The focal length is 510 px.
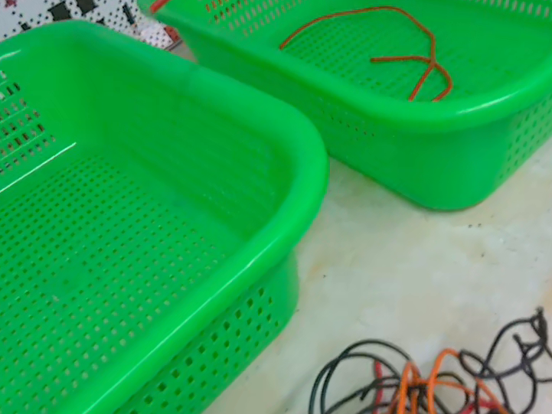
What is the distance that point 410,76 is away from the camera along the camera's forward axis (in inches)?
16.79

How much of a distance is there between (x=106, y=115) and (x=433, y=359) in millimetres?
337

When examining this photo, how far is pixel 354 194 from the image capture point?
1.162 feet

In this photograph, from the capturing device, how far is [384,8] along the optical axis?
1.692 ft

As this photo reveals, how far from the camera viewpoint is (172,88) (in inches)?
13.39

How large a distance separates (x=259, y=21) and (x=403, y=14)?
5.72 inches

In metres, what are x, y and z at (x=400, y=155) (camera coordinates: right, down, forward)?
(0.072, -0.027, 0.293)

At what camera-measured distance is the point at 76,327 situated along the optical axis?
0.334 m

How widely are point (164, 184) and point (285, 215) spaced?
0.734ft

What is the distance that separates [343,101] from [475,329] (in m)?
0.130

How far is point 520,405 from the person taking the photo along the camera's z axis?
22.7 centimetres

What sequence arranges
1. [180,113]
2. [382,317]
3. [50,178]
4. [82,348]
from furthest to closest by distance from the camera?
[50,178] > [180,113] > [82,348] > [382,317]

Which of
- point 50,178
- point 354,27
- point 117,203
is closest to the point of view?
point 117,203

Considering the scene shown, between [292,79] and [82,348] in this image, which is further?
[82,348]

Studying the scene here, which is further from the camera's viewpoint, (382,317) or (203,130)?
(203,130)

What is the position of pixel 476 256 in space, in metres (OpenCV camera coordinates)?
(0.117, 0.027, 0.291)

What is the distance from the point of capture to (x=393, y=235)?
1.048ft

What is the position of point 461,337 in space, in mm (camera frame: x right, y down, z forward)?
(97, 63, 260)

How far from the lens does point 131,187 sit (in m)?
0.424

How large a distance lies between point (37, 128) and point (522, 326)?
423 mm

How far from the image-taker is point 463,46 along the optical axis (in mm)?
432

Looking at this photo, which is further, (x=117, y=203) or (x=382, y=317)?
(x=117, y=203)

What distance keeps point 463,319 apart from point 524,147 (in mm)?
106
